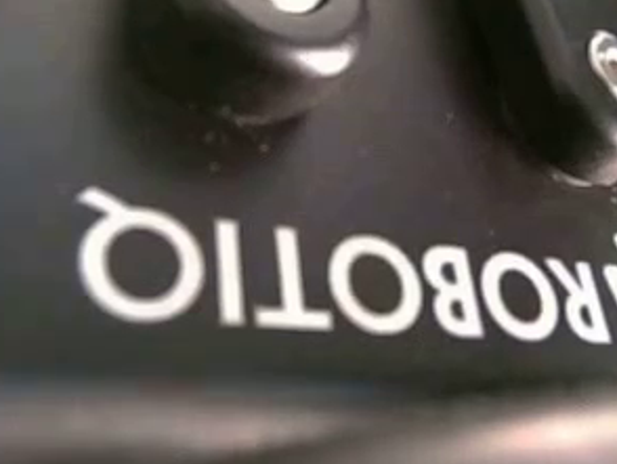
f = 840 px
Between the point at (571, 194) and the point at (99, 244), the one that comes first in depth is the point at (99, 244).
From the point at (166, 164) to the point at (19, 76) it is twelve millimetres.
Seen from the camera, the point at (166, 164) lies at a depth of sixty-four millimetres.
Looking through the camera, the point at (389, 177) is about seventy-three millimetres away.
The estimated depth of the point at (317, 76) from the camera is sixty-seven millimetres.
The scene depth at the point at (19, 76) is sixty-three millimetres.
The z-distance from the camera to the point at (154, 106) is sixty-six millimetres.
